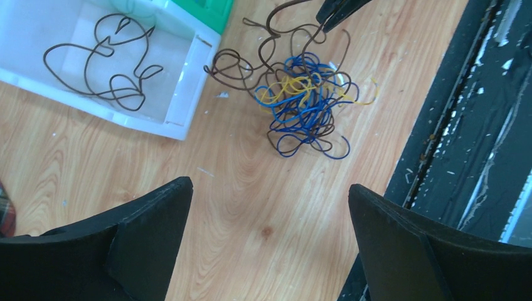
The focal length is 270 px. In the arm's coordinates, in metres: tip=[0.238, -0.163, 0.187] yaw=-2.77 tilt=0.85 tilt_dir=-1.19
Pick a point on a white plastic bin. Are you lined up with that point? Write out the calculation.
White plastic bin: at (41, 24)
Where the gripper would land if lowered straight down: (273, 165)
Offset right in the picture ≈ -0.235 m
Offset up in the picture ≈ 0.142 m
Picture right, in the arm's axes = (cos(yaw), sin(yaw)) = (cos(-2.77), sin(-2.77)) = (-0.932, -0.363)
Picture up, in the arm's axes = (-sin(yaw), cos(yaw)) = (0.363, -0.932)
Move = offset right × picture right + offset up × picture up = -0.235 × (-0.932, -0.363) + 0.142 × (0.363, -0.932) = (0.271, -0.047) m
New position = tip + move = (0.238, -0.163) + (0.271, -0.047) = (0.509, -0.210) m
Length of the move = √(0.271² + (-0.047)²) = 0.275 m
Lined up (within 0.02 m)? 0.275 ≥ 0.02, so no
